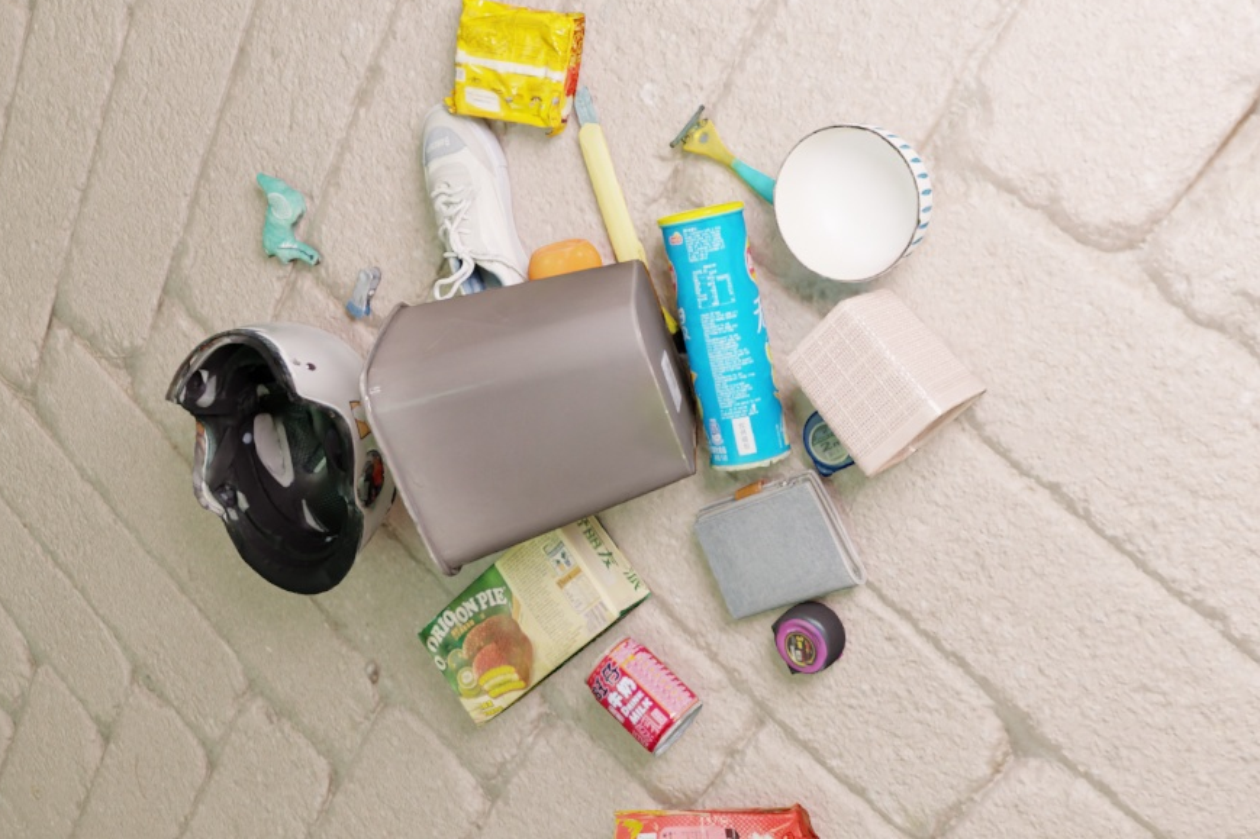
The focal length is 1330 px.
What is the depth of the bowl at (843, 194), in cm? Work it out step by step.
Edge pixels: (772, 205), (932, 205)
Actual size across the view ≈ 11.9 cm
Apparent size = 932 − 772 = 160 px
Distance = focal length × actual size / apparent size = 1330 × 11.9 / 160 = 98.9 cm
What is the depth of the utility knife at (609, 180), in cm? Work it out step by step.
Edge pixels: (581, 75), (646, 261)
Actual size across the view ≈ 17.0 cm
Apparent size = √((646 − 581)² + (261 − 75)²) = 197 px
Distance = focal length × actual size / apparent size = 1330 × 17.0 / 197 = 114.8 cm
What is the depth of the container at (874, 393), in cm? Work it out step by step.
Edge pixels: (829, 312), (930, 434)
Actual size across the view ≈ 12.0 cm
Apparent size = √((930 − 829)² + (434 − 312)²) = 158 px
Distance = focal length × actual size / apparent size = 1330 × 12.0 / 158 = 101.0 cm
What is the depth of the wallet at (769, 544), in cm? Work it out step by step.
Edge pixels: (707, 564), (843, 524)
Actual size across the view ≈ 11.8 cm
Apparent size = √((843 − 707)² + (564 − 524)²) = 142 px
Distance = focal length × actual size / apparent size = 1330 × 11.8 / 142 = 110.5 cm
